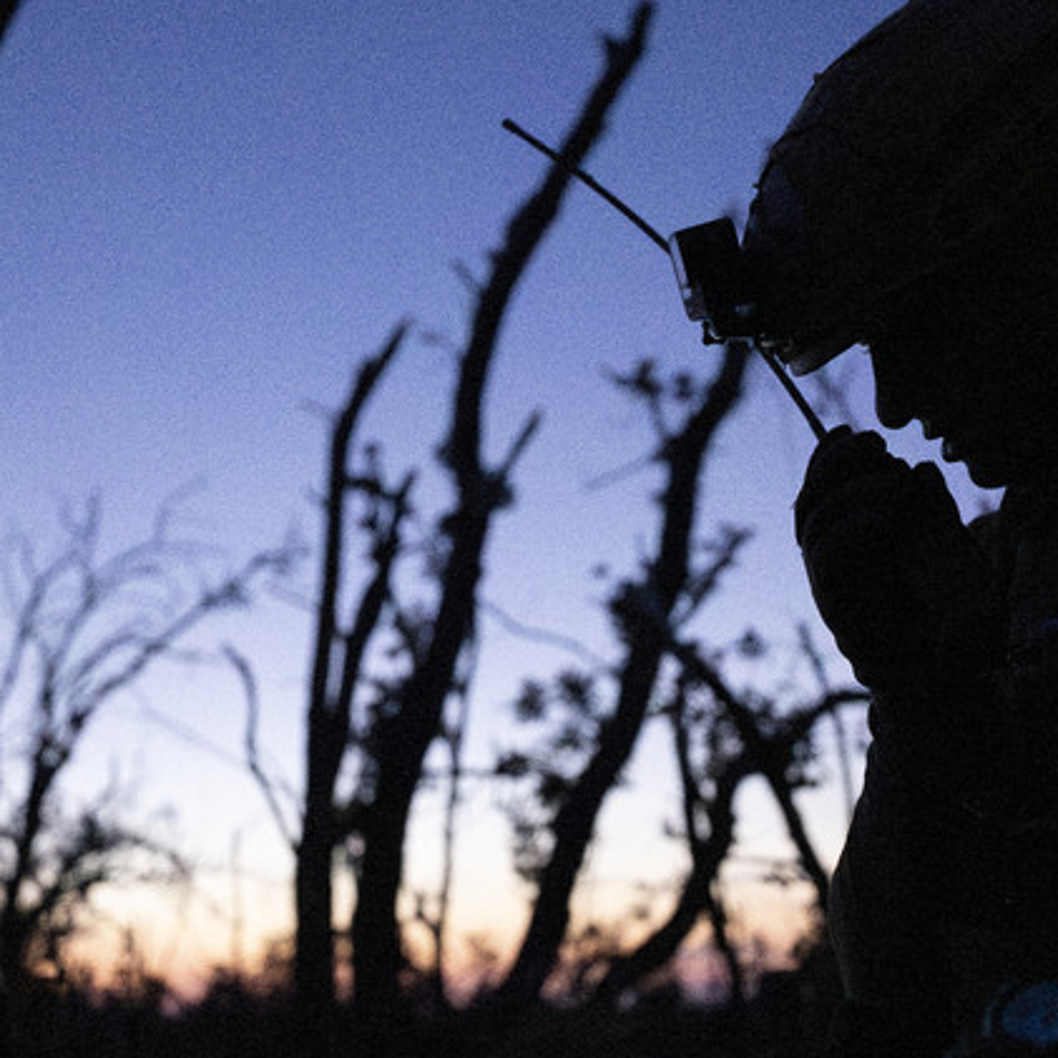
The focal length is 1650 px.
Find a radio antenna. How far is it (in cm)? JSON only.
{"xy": [669, 252], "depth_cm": 95.2}
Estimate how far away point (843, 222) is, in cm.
88.0
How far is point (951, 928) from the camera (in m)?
0.85
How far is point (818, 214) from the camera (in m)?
0.89
